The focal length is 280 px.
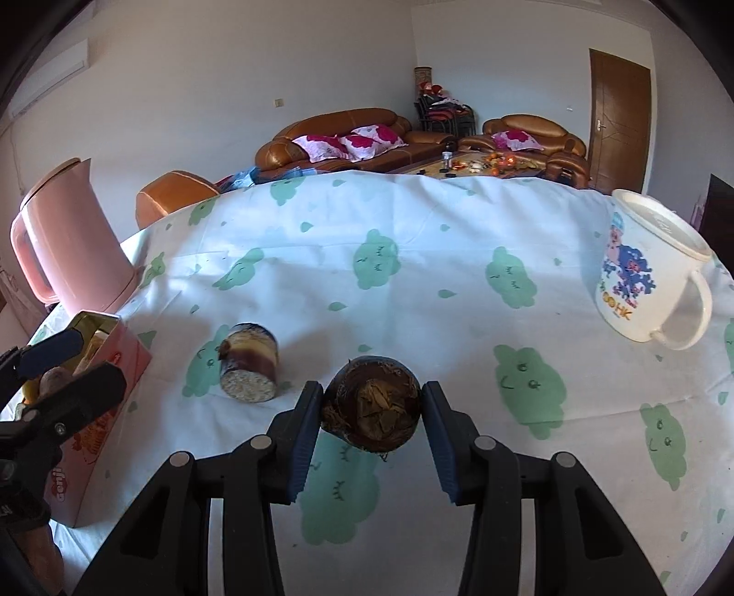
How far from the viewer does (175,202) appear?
96.5 centimetres

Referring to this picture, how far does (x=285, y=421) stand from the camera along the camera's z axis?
89 millimetres

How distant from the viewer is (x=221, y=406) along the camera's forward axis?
0.519 feet

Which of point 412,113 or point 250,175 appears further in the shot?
point 412,113

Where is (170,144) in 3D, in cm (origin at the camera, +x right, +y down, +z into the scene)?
(-165.0, -141.9, 156.2)

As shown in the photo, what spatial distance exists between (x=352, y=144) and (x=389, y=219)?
244.6 cm

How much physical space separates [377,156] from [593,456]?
266.0cm

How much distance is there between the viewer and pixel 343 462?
0.128 metres

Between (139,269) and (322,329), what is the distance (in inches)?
14.10

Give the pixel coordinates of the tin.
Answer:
(120,354)

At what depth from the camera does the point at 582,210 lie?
0.212m

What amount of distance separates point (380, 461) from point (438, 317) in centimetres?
10.9

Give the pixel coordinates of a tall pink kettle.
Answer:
(73,247)

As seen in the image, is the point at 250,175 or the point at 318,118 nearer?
the point at 250,175

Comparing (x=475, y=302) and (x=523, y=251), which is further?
(x=523, y=251)

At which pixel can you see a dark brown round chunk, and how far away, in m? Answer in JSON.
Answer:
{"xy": [372, 409], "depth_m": 0.104}

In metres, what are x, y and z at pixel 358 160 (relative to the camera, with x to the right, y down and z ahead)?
(-0.106, -1.338, 2.156)

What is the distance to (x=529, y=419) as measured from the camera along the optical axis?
0.130m

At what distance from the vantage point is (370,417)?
0.104m

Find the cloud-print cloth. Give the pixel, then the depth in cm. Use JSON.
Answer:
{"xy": [412, 284], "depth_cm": 22.7}

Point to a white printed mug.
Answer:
[642,274]

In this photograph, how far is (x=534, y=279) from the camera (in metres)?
0.216
